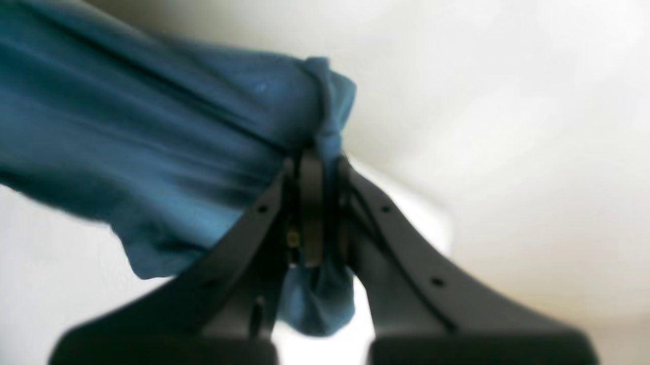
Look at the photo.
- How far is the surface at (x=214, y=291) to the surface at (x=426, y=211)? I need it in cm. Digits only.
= 72.6
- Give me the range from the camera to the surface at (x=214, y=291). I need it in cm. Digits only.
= 5.5
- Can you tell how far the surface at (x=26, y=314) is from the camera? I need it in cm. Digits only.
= 36.8
